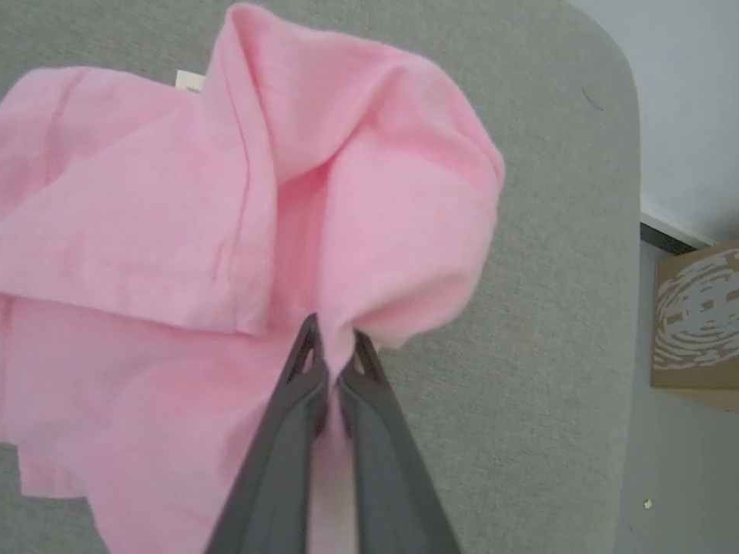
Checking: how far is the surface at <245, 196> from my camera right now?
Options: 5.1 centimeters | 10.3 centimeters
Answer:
10.3 centimeters
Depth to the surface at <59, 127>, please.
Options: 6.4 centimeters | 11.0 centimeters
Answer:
11.0 centimeters
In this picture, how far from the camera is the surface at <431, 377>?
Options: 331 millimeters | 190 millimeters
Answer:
190 millimeters
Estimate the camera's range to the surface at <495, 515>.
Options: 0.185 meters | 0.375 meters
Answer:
0.185 meters
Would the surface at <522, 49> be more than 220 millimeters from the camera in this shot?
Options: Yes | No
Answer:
Yes
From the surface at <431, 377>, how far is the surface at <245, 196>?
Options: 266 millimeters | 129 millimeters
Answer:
129 millimeters
